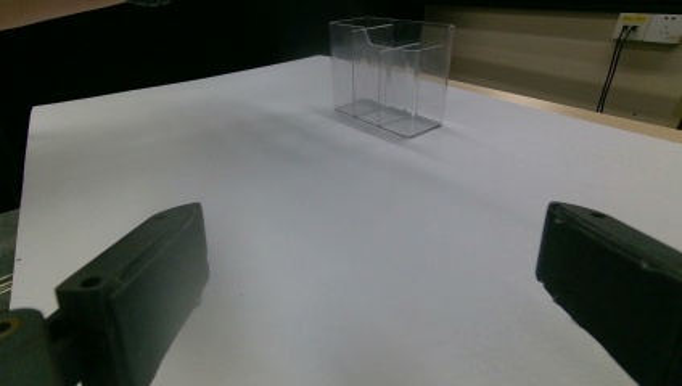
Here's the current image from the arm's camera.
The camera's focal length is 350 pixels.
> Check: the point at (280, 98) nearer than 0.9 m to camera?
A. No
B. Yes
B.
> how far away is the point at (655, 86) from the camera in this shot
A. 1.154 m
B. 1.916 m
A.
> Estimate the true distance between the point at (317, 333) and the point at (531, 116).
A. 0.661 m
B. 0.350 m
B.
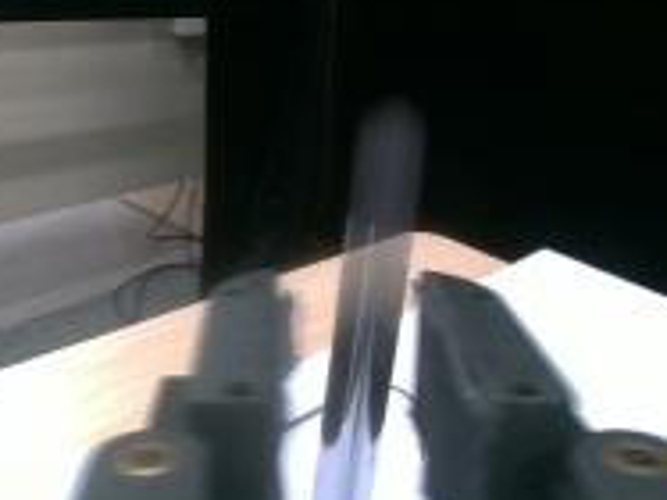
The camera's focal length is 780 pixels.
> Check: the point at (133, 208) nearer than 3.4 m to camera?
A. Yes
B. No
A.
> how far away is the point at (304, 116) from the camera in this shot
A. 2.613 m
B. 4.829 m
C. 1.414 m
C.
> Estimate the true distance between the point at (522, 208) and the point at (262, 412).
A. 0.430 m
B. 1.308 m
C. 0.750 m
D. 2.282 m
B.
